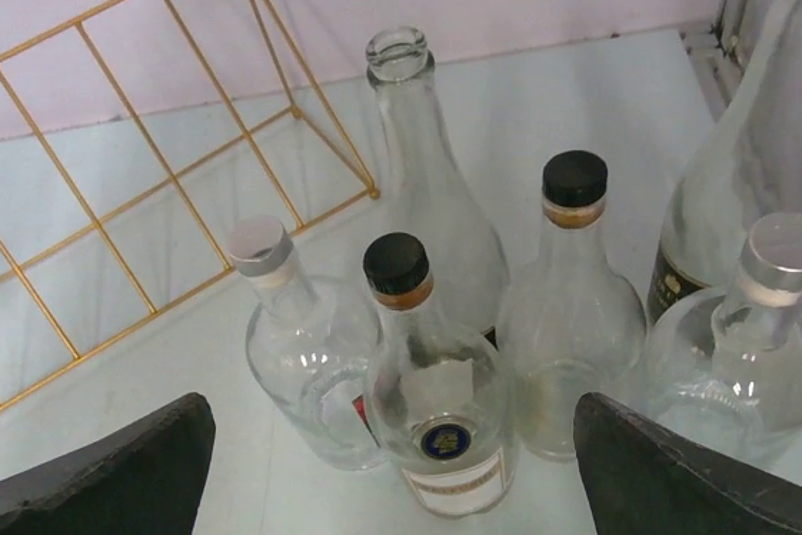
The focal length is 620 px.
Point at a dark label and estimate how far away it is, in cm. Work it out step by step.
Position in the image: (448, 438)
Edges: (421, 442), (469, 442)
Size in the image = 469 - 421 = 48 px
Real size ≈ 2.7 cm
Depth = focal length * real size / size in the image = 620 * 2.7 / 48 = 34.9 cm
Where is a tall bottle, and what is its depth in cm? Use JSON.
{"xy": [751, 170], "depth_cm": 32.7}
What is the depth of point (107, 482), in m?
0.097
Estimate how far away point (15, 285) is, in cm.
70.1
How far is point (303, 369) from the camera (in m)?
0.391
